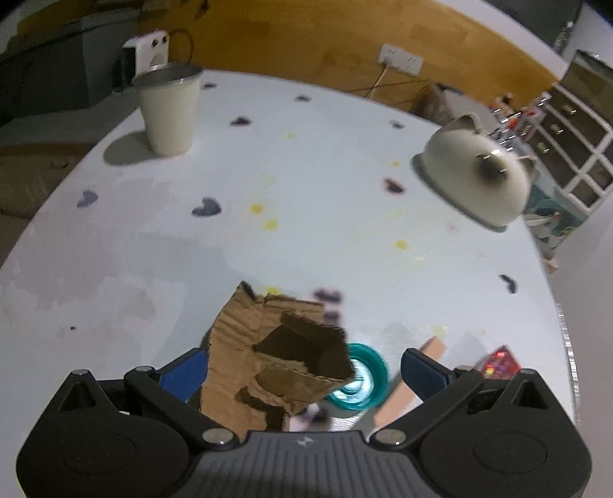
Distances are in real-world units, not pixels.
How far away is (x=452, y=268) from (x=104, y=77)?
4.130 feet

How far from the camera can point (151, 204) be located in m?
0.269

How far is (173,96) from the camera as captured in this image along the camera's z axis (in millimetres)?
257

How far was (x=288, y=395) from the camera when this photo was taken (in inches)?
6.17

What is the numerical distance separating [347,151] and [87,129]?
85.8 centimetres

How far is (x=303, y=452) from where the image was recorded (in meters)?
0.051

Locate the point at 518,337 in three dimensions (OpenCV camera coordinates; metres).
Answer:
(0.240, 0.092, 0.256)

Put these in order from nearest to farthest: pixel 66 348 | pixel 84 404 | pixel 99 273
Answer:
pixel 84 404, pixel 66 348, pixel 99 273

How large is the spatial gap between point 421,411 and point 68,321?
254mm

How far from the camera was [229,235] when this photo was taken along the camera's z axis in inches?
10.34

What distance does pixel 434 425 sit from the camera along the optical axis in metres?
0.059

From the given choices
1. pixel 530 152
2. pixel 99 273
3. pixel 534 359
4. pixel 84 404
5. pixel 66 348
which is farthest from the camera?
pixel 530 152

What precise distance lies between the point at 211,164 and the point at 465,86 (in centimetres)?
112.3

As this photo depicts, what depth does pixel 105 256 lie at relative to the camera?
8.75 inches

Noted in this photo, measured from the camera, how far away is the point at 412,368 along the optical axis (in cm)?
11.8

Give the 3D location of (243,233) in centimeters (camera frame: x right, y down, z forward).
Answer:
(-5.8, -1.4, 26.7)

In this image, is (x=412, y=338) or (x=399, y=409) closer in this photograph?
(x=399, y=409)

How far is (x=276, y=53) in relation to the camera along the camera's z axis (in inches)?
37.77

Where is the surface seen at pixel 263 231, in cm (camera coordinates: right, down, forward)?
(-4.0, -1.7, 27.3)

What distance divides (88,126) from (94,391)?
3.381 feet

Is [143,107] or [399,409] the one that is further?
[143,107]

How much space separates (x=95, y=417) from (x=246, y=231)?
0.226m
